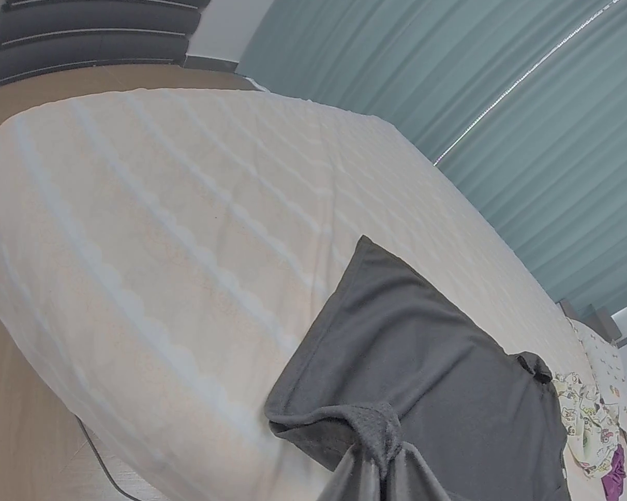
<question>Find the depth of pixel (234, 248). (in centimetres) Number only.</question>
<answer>26.9</answer>
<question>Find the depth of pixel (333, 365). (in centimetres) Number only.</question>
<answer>22.2</answer>
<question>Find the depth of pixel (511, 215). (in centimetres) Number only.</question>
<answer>140.8</answer>
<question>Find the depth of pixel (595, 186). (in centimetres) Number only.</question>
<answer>105.9</answer>
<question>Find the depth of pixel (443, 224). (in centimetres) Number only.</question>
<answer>68.8</answer>
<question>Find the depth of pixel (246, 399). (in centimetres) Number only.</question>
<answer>17.8</answer>
